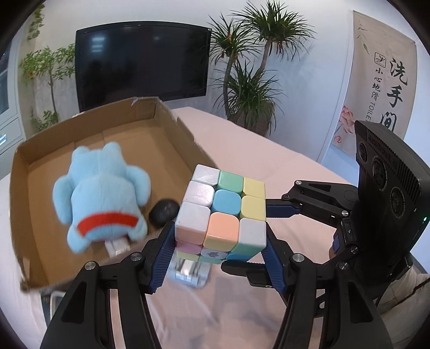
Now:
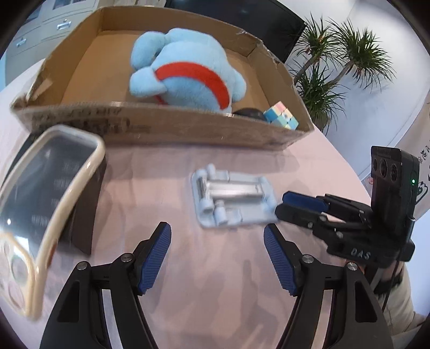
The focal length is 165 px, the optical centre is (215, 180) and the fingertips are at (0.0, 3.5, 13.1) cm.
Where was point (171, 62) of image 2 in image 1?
[80, 220]
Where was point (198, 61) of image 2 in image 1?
[94, 211]
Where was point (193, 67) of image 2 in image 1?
[94, 218]
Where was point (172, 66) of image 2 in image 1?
[83, 224]
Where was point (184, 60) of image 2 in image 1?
[86, 215]
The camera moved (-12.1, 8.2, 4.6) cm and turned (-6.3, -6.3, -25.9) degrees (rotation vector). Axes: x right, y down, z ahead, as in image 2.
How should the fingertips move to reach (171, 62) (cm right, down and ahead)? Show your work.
Same point in image 1: (80, 220)
Lens distortion: too large to triangulate
Depth ≈ 14.0 cm
Right of the camera ≈ -4.7 cm
Down from the camera ≈ -12.7 cm
Offset = (right, down, depth) − fingertips = (-4.7, -12.7, 14.0) − (0.0, 3.5, 13.1) = (-4.7, -16.2, 0.9) cm
Is that point where the fingertips would close? no
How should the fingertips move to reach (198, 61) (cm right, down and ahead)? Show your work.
Same point in image 1: (94, 211)
Lens distortion: too large to triangulate
Depth ≈ 14.9 cm
Right of the camera ≈ -1.9 cm
Down from the camera ≈ -13.3 cm
Offset = (right, down, depth) − fingertips = (-1.9, -13.3, 14.9) − (0.0, 3.5, 13.1) = (-1.9, -16.8, 1.8) cm
Is that point where the fingertips would close? no
